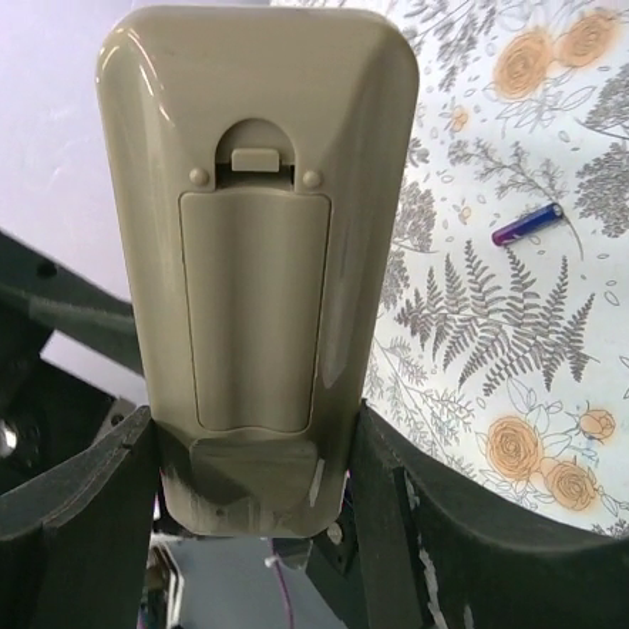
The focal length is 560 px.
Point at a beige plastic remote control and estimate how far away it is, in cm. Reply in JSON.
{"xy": [256, 121], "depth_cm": 8.4}
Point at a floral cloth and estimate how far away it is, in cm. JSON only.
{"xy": [544, 363], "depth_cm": 32.9}
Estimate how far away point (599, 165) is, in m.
0.300
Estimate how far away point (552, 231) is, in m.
0.325
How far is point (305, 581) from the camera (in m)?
0.556
